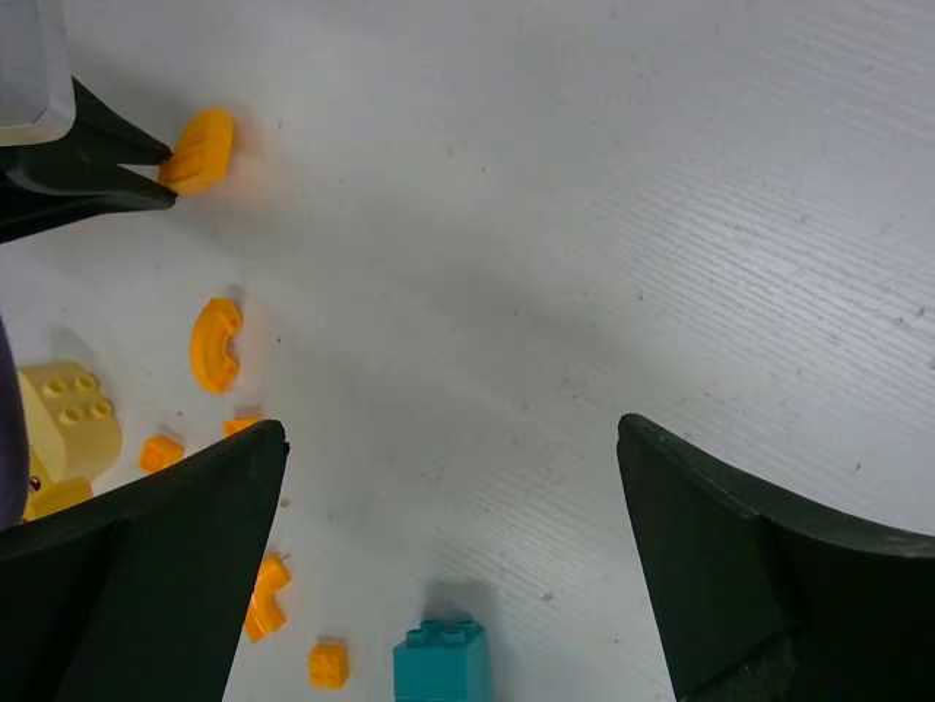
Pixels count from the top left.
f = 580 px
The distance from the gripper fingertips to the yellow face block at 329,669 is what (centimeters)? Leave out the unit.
18.3
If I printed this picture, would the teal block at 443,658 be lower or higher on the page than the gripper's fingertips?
Lower.
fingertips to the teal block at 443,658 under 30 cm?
Yes.
